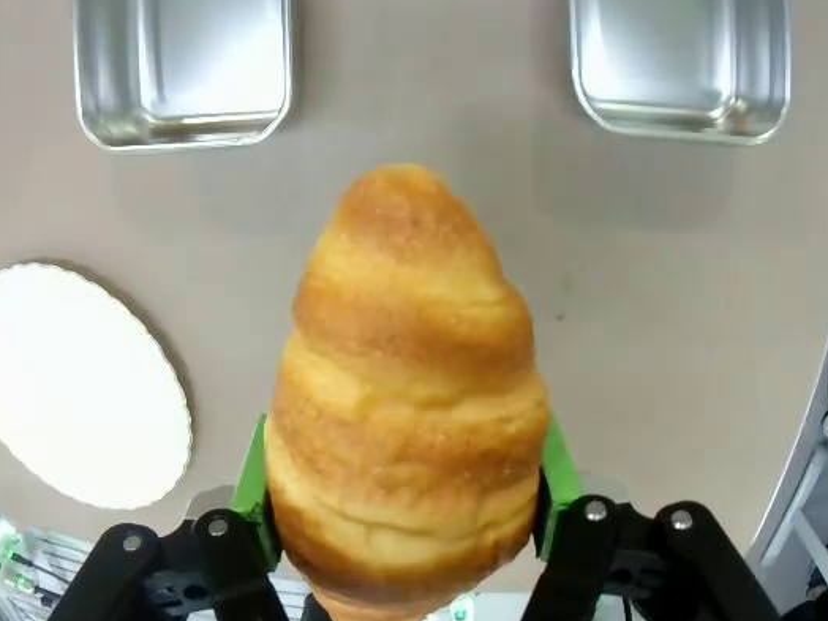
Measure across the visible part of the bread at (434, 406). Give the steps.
Actual size ≈ 5.3 cm
Edge pixels: (277, 383), (548, 424)
Size in pixels = sqrt((548 - 277)^2 + (424 - 383)^2) = 274 px
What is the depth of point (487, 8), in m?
0.292
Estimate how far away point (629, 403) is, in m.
0.362
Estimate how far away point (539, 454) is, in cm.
10.7
